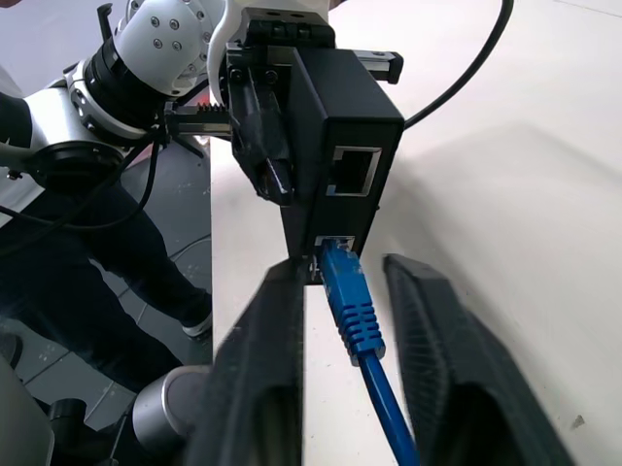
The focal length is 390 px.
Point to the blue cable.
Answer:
(359, 315)

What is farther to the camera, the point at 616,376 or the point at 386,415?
the point at 616,376

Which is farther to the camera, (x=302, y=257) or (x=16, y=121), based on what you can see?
(x=16, y=121)

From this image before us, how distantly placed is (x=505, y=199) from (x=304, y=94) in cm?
17.9

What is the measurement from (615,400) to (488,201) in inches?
4.88

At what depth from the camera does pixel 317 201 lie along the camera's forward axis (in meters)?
0.108

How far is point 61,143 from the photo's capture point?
250 millimetres

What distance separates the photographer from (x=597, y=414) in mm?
152

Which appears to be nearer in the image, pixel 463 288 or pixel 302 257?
pixel 302 257

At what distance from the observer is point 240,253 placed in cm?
29.6

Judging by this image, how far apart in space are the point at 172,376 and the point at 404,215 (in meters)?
0.259

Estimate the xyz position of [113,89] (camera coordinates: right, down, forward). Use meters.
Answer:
(-0.121, -0.090, 0.239)

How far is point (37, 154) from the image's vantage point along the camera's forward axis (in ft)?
0.825

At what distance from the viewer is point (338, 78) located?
11.0 centimetres

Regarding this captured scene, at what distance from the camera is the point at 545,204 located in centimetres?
22.4

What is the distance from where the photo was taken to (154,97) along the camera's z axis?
247mm

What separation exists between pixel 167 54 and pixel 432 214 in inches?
7.44

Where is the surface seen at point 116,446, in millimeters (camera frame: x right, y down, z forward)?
(-183, 206, 365)
